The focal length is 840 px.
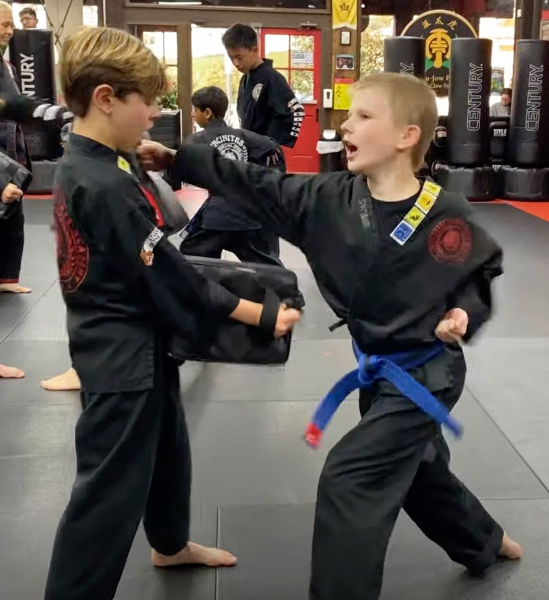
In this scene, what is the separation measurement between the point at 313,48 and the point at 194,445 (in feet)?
33.6

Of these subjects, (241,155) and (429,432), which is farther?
(241,155)

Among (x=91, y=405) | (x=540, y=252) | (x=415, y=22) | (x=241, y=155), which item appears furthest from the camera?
(x=415, y=22)

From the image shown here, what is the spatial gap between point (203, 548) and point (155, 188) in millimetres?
1022

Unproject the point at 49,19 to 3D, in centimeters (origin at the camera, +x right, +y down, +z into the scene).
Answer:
(-314, -392, 1165)

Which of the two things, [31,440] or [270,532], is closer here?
[270,532]

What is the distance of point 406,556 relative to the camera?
2.35 metres

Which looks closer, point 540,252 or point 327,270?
point 327,270

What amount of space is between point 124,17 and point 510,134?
18.9ft

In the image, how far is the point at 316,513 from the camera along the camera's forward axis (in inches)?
71.9

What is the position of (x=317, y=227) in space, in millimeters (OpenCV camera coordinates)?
(99, -166, 1921)

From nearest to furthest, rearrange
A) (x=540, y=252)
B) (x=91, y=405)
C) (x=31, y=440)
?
(x=91, y=405) < (x=31, y=440) < (x=540, y=252)

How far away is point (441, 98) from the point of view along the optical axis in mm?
12352

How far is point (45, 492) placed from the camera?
2705mm

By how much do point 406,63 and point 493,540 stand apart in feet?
27.2

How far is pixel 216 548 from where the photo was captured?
2.37m

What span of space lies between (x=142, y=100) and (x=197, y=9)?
436 inches

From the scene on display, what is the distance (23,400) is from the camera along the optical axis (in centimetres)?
355

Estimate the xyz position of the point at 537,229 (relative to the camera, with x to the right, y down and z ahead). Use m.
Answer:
(2.44, -0.66, 7.78)

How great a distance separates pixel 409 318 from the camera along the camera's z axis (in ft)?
5.98

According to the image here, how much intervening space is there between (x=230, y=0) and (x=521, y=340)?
9.33 metres

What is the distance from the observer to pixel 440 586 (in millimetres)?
2195

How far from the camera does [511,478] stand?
2803 mm
